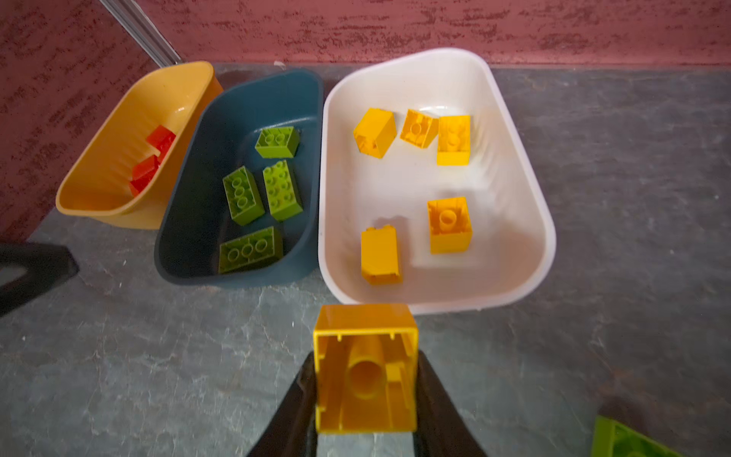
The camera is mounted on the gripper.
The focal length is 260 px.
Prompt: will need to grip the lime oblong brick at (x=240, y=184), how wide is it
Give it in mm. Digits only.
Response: 39

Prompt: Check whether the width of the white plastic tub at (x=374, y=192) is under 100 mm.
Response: No

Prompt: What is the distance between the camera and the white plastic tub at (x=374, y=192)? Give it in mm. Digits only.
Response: 286

